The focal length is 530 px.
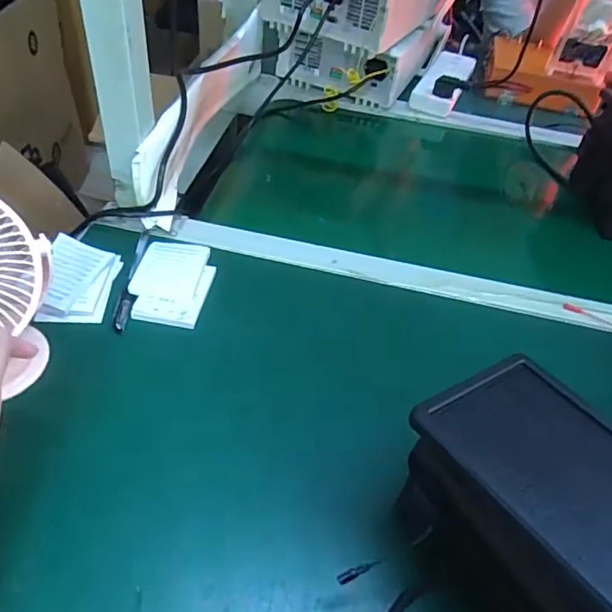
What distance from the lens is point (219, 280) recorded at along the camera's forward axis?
595 millimetres

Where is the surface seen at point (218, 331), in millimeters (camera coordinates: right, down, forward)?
(-90, 27, 548)

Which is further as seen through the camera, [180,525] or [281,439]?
[281,439]

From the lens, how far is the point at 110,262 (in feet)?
1.874

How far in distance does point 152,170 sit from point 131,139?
1.65 inches

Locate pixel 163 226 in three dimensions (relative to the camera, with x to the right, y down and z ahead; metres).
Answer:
(-0.165, -0.092, 0.620)

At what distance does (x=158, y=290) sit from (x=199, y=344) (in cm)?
7.5

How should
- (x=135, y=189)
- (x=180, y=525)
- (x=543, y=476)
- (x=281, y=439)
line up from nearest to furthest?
(x=543, y=476), (x=180, y=525), (x=281, y=439), (x=135, y=189)

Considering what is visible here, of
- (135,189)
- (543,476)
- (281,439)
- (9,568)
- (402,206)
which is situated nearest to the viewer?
(543,476)

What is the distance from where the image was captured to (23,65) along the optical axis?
1408 millimetres

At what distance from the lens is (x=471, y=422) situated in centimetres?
33.7

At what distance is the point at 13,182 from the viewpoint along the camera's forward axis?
1072mm

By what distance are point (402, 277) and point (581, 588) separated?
1.269ft

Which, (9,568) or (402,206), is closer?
(9,568)

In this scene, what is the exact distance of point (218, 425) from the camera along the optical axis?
469 millimetres

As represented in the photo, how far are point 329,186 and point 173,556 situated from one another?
0.714 metres

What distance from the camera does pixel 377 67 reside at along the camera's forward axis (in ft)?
2.836

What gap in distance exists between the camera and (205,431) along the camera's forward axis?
462 millimetres

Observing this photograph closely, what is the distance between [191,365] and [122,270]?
0.480 ft

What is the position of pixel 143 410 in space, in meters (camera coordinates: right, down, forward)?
(-0.141, 0.091, 0.464)

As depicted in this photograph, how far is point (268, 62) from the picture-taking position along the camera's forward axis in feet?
3.015

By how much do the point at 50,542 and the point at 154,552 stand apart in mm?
71

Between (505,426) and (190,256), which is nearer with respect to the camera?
(505,426)
